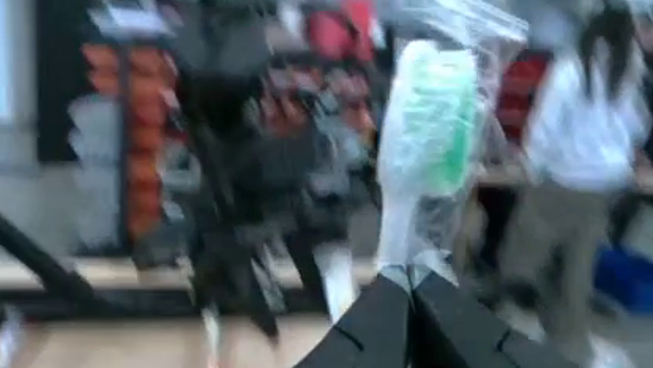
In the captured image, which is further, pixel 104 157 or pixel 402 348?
pixel 104 157

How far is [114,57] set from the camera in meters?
2.494

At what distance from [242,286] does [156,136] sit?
7.731ft

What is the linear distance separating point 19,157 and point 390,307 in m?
4.860

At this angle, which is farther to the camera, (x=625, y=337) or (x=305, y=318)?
(x=625, y=337)

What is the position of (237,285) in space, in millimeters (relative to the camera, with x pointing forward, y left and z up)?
(356, 61, -70)

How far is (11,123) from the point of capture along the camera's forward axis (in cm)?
434.2

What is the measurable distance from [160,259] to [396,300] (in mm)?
293

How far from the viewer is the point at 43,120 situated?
157.27 inches

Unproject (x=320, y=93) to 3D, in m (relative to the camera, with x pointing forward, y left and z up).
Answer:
(2.242, 0.020, 0.391)

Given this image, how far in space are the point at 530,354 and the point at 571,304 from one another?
240.3 cm

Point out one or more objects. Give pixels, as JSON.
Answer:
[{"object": "wrapped green-bristled toothbrush", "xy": [429, 109]}]

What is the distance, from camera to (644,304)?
2.715 m

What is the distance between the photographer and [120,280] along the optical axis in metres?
0.664

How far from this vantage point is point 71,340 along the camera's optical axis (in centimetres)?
55.1

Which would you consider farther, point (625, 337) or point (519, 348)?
point (625, 337)

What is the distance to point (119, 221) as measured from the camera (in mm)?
2610

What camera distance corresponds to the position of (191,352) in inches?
21.48
